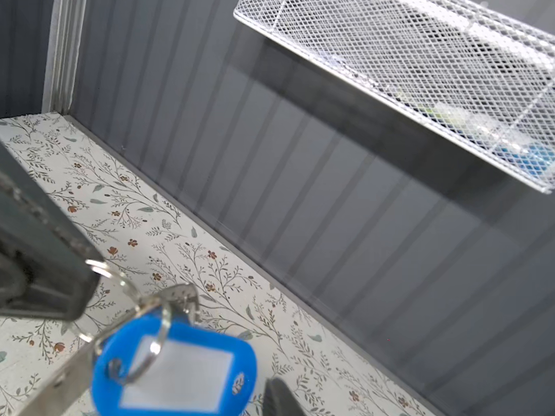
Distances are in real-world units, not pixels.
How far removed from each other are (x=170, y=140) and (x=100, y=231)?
0.797ft

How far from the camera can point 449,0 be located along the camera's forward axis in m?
0.387

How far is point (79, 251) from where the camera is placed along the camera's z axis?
0.068 m

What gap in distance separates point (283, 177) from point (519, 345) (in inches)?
15.92

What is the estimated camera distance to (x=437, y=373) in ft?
2.059

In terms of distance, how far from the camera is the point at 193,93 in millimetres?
627

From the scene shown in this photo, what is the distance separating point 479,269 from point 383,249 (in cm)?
12.3

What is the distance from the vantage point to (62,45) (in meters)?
0.664

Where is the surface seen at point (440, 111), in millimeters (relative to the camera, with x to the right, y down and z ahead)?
(168, -98, 411)

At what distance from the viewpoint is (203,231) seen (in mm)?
650

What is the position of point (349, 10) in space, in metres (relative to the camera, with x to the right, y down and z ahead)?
(0.075, -0.207, 0.403)

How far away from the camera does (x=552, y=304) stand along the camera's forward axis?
0.538 m

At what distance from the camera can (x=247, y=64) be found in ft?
1.890

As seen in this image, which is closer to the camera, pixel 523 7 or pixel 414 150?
pixel 523 7

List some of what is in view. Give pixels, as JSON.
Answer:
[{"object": "blue-tagged key", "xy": [174, 376]}]

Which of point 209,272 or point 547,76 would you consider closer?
point 547,76

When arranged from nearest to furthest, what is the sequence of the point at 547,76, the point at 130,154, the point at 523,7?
the point at 547,76 < the point at 523,7 < the point at 130,154

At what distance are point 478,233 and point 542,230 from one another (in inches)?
2.51
